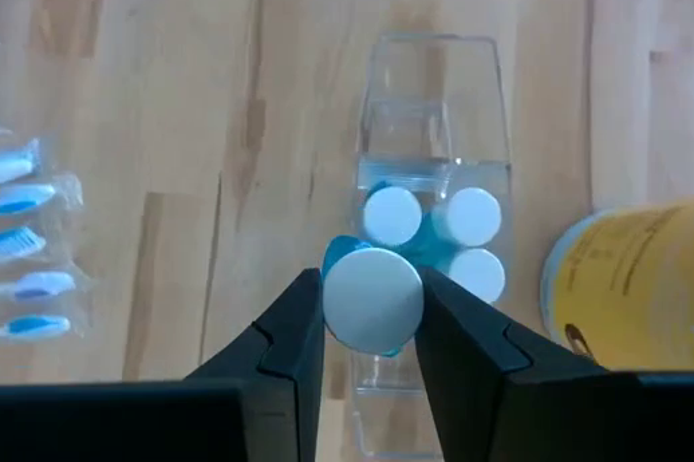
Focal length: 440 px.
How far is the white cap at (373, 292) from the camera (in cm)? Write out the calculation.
Real span ~ 2.2 cm
Endpoints: (373, 248), (373, 352)
Apparent span = 352 - 248 = 104 px
Depth = focal length * real span / apparent span = 440 * 2.2 / 104 = 9.3 cm
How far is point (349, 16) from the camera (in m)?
0.272
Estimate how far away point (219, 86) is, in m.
0.267
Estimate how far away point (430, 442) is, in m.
0.253
